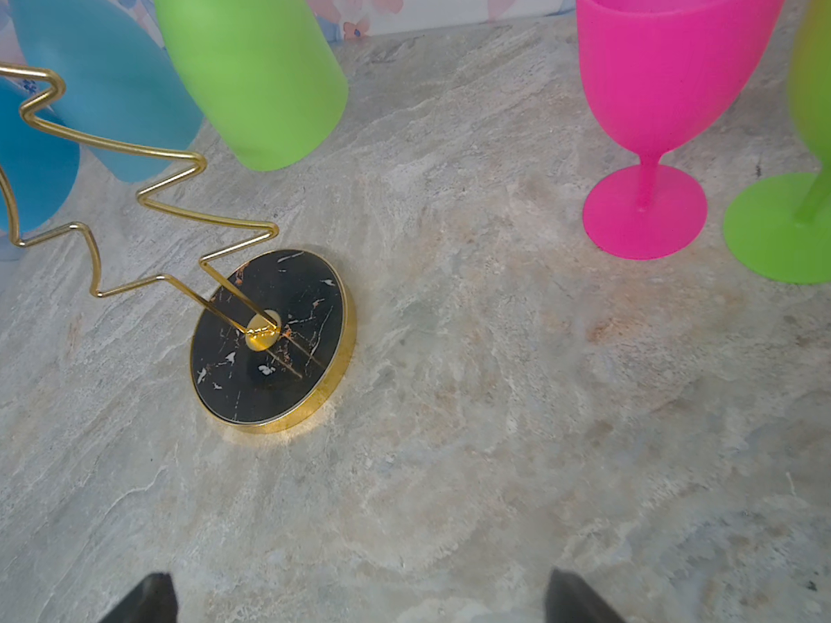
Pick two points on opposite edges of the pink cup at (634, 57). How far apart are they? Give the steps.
Physical size: about 7.5 cm
Edge pixels: (579, 37), (737, 95)
Size in the image = sqrt((737 - 579)^2 + (95 - 37)^2) = 168 px
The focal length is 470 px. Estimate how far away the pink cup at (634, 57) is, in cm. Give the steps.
Depth = focal length * physical size / size in the image = 470 * 7.5 / 168 = 21.0 cm
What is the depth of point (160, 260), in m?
0.52
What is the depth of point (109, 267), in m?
0.55
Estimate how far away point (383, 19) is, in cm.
53.2
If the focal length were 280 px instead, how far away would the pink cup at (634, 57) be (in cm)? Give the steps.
Depth = focal length * physical size / size in the image = 280 * 7.5 / 168 = 12.5 cm
